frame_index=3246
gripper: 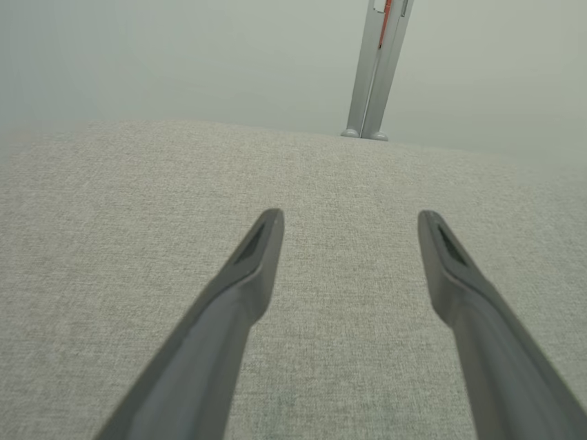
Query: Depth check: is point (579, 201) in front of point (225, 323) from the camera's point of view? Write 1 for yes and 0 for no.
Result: 0
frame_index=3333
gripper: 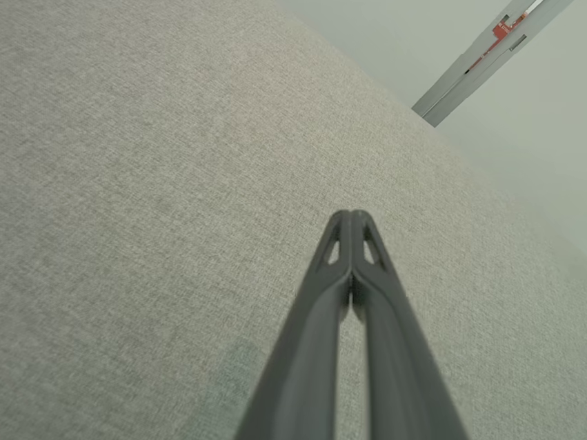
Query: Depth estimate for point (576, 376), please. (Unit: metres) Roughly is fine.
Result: 0.26 metres
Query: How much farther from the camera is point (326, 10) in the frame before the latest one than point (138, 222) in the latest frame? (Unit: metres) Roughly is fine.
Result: 0.39 metres
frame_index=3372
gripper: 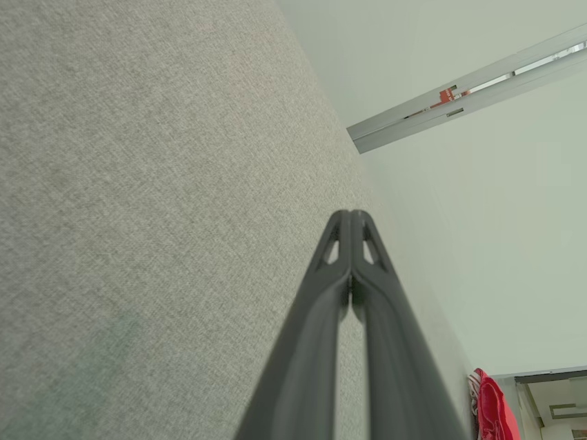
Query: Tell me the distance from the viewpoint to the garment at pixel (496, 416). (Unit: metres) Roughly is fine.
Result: 0.48 metres
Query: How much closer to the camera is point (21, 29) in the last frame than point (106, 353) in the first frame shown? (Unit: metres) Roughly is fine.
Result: 0.03 metres
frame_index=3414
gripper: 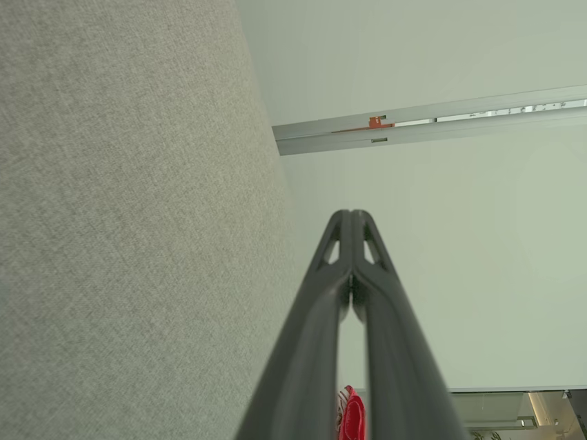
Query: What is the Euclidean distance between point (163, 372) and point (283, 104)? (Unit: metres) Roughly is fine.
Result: 0.61 metres
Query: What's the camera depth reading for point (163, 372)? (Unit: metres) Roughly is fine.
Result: 0.22 metres
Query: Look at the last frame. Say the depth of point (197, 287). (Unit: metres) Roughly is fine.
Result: 0.25 metres
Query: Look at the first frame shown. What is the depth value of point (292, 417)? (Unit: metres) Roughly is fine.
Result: 0.16 metres
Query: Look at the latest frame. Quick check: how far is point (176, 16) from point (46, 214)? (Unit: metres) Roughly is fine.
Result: 0.17 metres
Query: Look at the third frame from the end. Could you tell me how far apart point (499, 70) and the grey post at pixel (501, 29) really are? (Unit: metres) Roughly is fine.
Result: 0.08 metres
